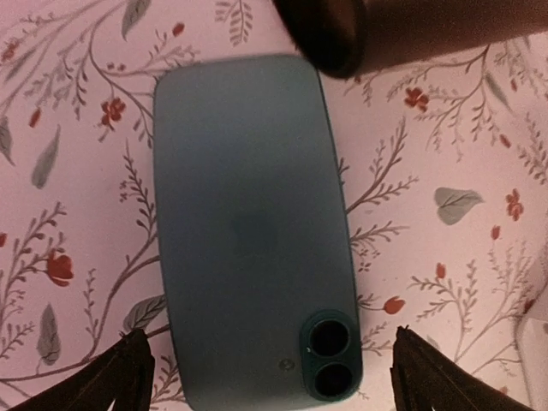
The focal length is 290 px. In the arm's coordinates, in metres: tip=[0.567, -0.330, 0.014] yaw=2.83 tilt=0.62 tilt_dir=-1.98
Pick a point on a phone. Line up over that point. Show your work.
Phone: pixel (258, 271)
Spot straight below the gripper: (271, 342)
Gap right in the picture ≈ -0.005 m
Gap up in the picture ≈ 0.028 m
Picture right, in the arm's axes = (cos(yaw), sin(yaw)) = (cos(2.83), sin(2.83)) = (-0.952, 0.307)
Picture up, in the arm's axes = (-sin(yaw), cos(yaw)) = (-0.307, -0.952)
Move = gap right × picture right + gap up × picture up = -0.005 × (-0.952, 0.307) + 0.028 × (-0.307, -0.952) = (-0.004, -0.028) m
New position = tip + move = (0.567, -0.330) + (-0.004, -0.028) = (0.563, -0.358) m
Distance to move = √((-0.004)² + (-0.028)²) = 0.028 m
Lined up to begin with (within 0.02 m)? 0.028 ≥ 0.02, so no
